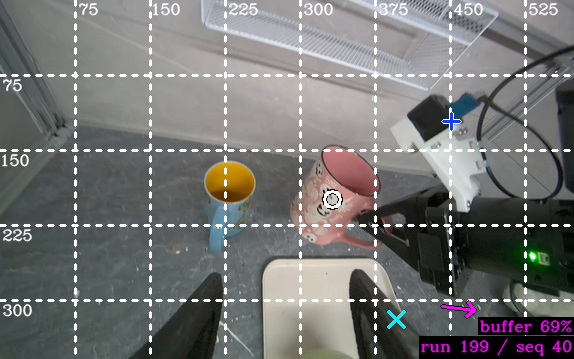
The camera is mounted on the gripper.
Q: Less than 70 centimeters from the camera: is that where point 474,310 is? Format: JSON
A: {"answer": true}
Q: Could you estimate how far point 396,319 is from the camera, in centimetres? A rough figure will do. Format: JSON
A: {"answer_cm": 6}
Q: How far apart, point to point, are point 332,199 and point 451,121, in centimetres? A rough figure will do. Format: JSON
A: {"answer_cm": 13}
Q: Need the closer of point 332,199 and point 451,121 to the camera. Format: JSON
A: {"answer": "point 451,121"}
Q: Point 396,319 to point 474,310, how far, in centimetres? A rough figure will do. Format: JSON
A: {"answer_cm": 60}
